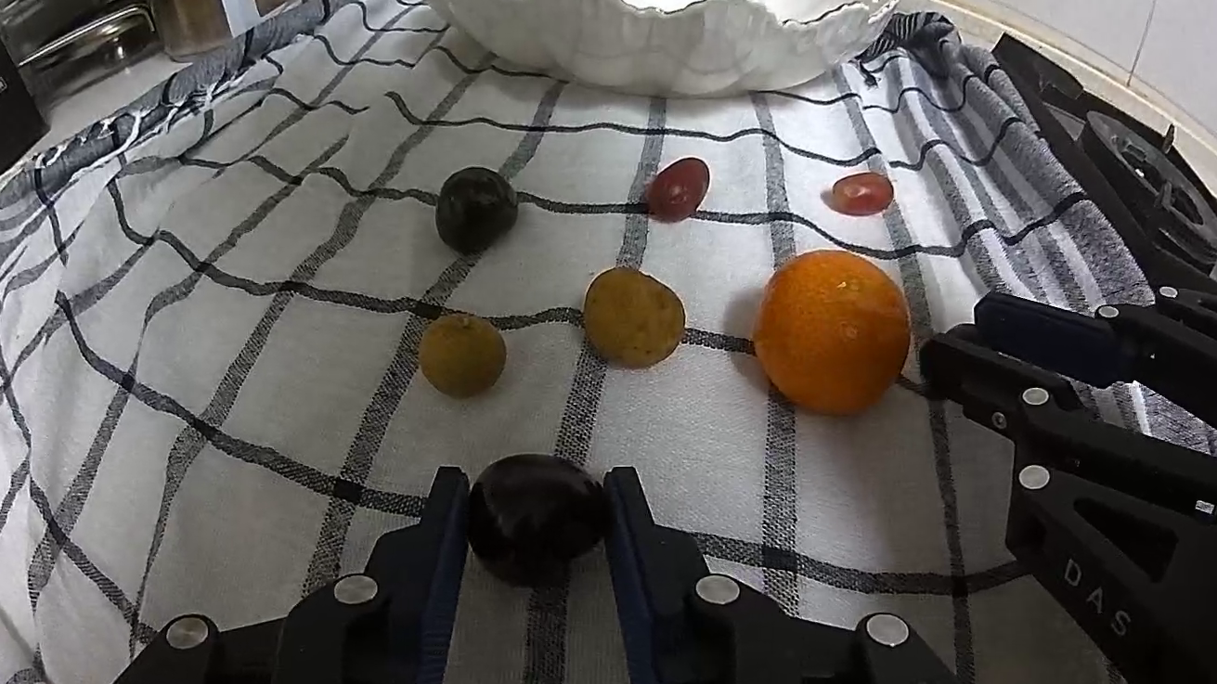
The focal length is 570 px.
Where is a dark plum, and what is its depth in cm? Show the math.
Pixel: (535, 515)
Edges: (476, 558), (585, 470)
Apparent size = √((585 - 476)² + (558 - 470)²) = 140 px
Physical size ≈ 2.8 cm
Distance = focal length · physical size / apparent size = 570 · 2.8 / 140 = 11.4 cm
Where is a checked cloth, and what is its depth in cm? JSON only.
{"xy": [170, 412], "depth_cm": 15.0}
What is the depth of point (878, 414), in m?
0.14
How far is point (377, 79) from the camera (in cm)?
29.5
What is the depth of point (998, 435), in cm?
13.0
